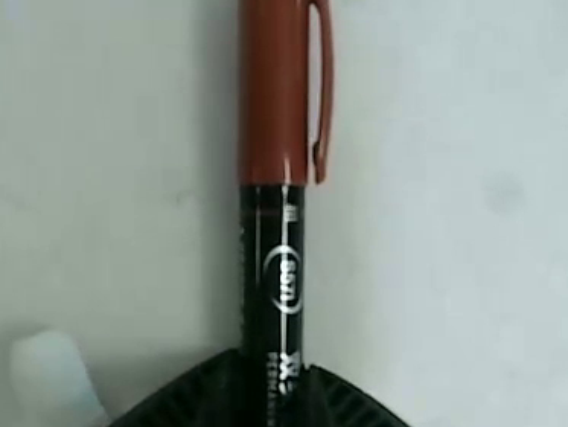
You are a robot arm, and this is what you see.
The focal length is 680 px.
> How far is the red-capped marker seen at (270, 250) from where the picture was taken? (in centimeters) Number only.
12.3
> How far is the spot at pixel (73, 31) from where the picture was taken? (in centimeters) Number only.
13.2
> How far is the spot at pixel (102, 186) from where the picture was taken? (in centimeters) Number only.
13.3
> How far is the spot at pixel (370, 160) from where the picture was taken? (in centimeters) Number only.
13.8
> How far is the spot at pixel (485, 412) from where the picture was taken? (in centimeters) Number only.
14.0
